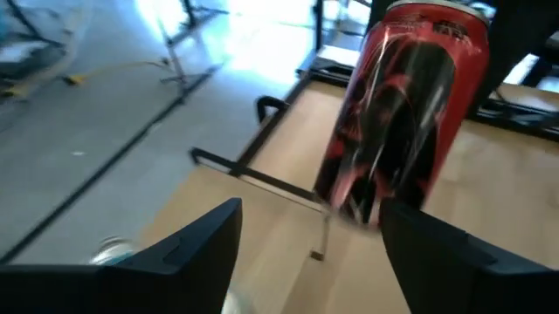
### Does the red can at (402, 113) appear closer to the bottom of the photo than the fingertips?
No.

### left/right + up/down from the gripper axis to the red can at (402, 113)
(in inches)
1.5 inches to the right, then 1.3 inches up.

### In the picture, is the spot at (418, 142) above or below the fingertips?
Above.

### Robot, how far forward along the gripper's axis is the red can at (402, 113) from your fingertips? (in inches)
0.7 inches.

